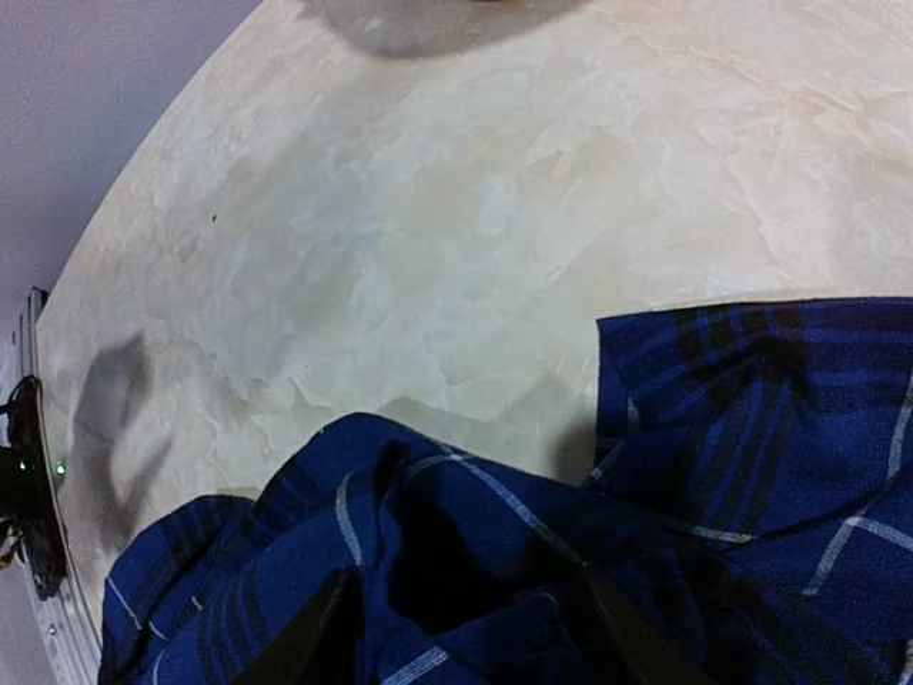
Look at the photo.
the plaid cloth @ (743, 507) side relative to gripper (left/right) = right
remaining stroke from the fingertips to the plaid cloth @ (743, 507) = 1 centimetre
